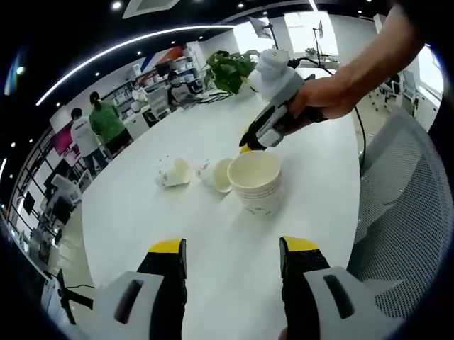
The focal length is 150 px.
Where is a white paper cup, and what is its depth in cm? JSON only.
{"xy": [211, 173], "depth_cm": 30.9}
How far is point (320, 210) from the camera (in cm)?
23.0
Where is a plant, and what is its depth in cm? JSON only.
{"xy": [229, 71], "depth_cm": 63.5}
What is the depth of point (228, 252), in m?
0.229
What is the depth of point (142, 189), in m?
0.438
